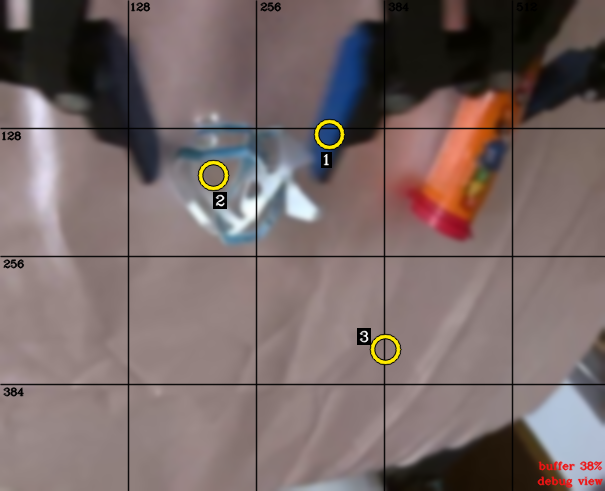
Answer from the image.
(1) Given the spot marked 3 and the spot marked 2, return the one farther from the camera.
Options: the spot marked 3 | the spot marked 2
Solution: the spot marked 3
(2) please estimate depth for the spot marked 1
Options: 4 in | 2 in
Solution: 4 in
